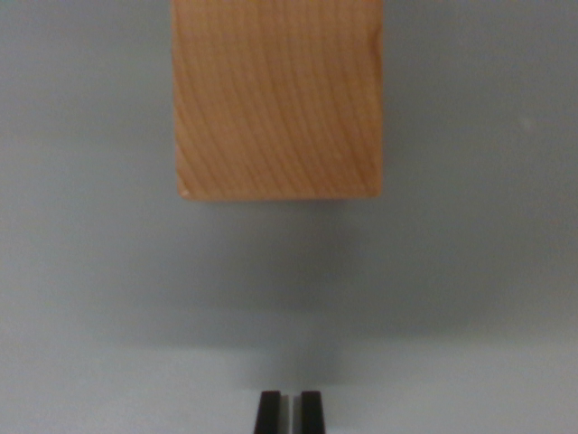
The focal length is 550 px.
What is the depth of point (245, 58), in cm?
11.5
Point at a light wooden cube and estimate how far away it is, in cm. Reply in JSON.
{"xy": [277, 94], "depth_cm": 11.5}
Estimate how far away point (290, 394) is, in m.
0.161
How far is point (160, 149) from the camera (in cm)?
15.6
